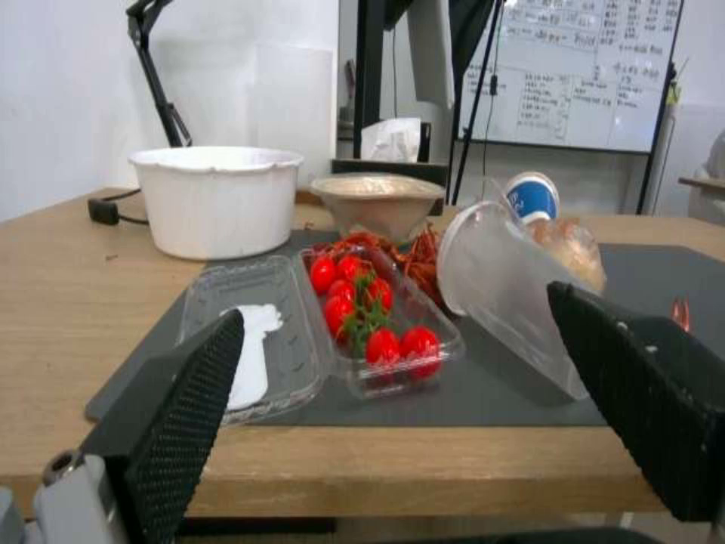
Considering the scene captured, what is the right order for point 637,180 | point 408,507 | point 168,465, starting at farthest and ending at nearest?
point 637,180 → point 408,507 → point 168,465

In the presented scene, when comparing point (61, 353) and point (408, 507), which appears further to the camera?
point (61, 353)

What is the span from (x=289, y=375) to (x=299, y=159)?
34.1 centimetres

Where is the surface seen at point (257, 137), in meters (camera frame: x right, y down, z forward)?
(-0.223, -0.220, 0.749)

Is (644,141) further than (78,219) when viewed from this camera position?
Yes

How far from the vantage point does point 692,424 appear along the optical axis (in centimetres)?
6.6

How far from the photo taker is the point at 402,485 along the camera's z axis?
0.20 meters

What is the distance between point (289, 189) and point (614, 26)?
9.443ft

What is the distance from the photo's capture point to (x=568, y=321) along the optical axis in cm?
10.5

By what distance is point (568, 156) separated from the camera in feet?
9.66

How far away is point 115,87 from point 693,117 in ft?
11.54

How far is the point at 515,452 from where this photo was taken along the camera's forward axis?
0.21 m

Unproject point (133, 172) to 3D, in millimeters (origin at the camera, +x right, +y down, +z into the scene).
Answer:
(-490, -170, 762)

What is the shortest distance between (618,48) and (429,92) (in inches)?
75.92

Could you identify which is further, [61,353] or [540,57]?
[540,57]

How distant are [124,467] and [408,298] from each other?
0.883 ft

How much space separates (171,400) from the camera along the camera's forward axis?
8.1 cm

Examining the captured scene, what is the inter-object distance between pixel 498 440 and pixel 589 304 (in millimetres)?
143

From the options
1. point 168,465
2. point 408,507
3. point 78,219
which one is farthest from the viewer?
point 78,219

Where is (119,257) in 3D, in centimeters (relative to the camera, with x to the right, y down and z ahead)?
(-29.9, -2.1, 43.9)

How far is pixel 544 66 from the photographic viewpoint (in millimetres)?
2450

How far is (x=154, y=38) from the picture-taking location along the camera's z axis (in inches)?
27.62

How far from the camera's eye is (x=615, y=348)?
3.38 inches
